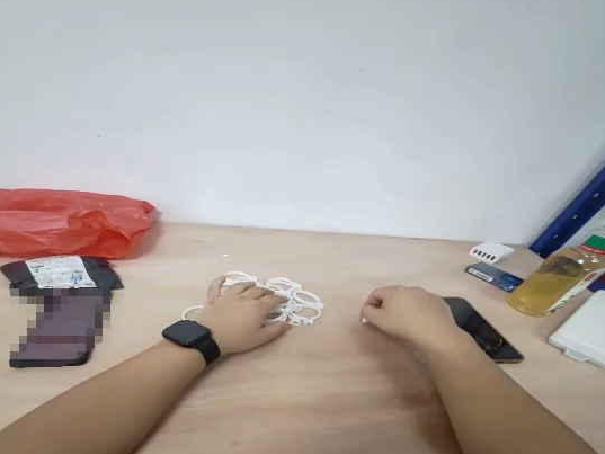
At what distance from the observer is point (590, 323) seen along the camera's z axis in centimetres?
55.9

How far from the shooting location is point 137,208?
660 mm

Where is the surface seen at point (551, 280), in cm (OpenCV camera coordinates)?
(37.6, 11.8, 59.1)

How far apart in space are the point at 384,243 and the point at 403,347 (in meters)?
0.35

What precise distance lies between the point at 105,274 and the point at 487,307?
61.4 centimetres

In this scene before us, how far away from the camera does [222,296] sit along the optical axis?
0.42 metres

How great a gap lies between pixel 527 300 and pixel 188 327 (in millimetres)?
561

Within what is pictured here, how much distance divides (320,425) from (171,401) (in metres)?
0.15

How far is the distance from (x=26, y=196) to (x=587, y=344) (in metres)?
0.96

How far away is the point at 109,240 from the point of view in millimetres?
555

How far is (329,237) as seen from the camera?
2.484ft

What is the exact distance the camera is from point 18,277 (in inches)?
17.44

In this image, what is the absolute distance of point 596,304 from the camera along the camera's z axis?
2.029 ft

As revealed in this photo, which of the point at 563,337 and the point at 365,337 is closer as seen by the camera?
the point at 365,337

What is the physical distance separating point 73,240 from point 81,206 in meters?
0.14

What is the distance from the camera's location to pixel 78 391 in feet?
0.77

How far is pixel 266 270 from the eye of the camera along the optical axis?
0.59 m

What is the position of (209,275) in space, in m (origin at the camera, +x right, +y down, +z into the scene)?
(-0.157, 0.107, 0.557)

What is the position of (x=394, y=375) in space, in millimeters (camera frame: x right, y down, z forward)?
(113, 241, 407)
